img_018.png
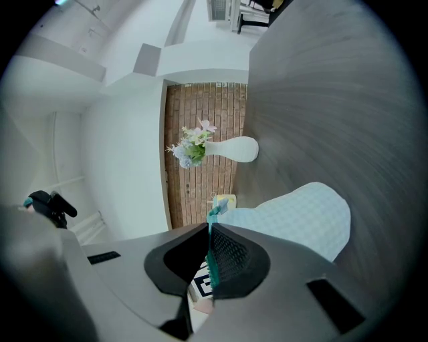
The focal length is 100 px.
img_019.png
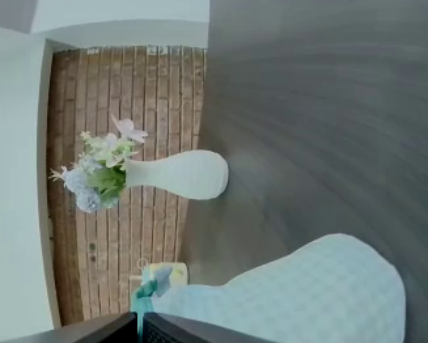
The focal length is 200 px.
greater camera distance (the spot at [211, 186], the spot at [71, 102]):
the spot at [71, 102]
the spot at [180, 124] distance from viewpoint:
990 millimetres
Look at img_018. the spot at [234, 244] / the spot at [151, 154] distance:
1014 millimetres
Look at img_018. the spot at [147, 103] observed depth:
760 millimetres
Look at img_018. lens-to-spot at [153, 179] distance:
913 millimetres
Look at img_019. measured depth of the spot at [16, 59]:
642 millimetres
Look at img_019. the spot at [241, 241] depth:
331 millimetres
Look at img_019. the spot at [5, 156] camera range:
603 millimetres
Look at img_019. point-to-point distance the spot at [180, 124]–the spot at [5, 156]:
876 millimetres
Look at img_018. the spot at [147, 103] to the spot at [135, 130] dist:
287 millimetres
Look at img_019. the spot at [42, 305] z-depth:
593 millimetres
